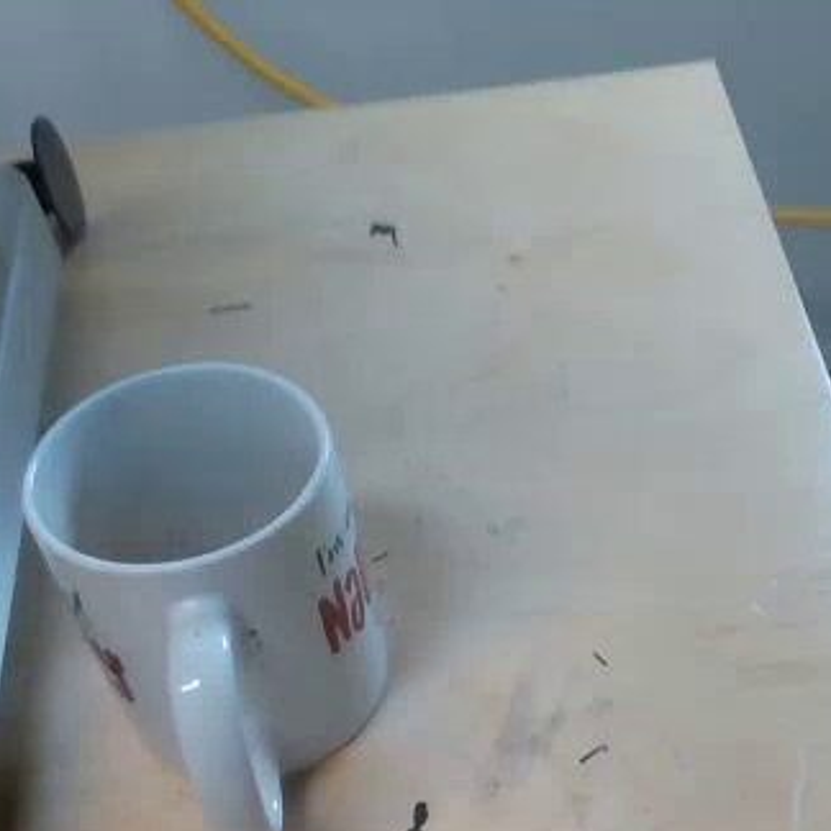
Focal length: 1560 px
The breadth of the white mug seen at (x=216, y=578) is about 7.8cm.
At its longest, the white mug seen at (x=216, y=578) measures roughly 12.3cm.
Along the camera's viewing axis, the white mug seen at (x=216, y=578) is 40.3cm out.
